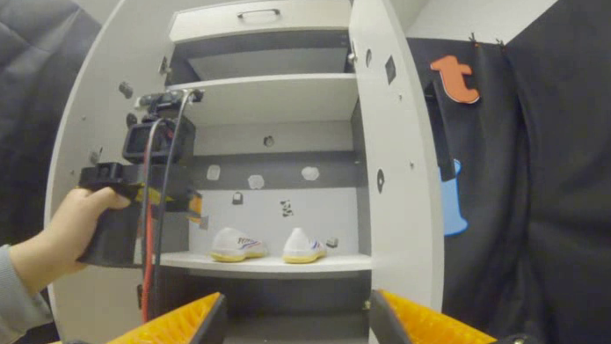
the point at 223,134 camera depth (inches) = 34
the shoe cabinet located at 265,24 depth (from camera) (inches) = 24
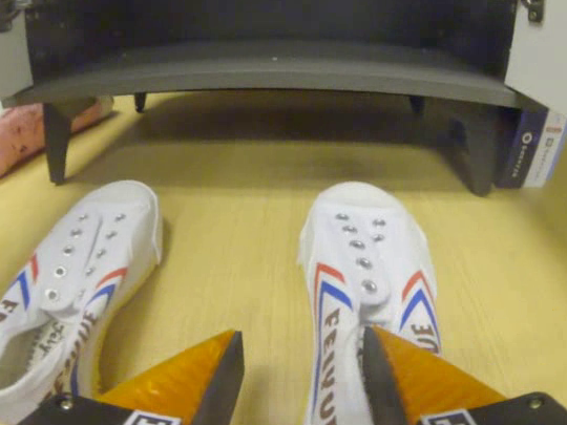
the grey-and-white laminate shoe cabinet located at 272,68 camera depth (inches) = 9
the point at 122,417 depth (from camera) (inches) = 3
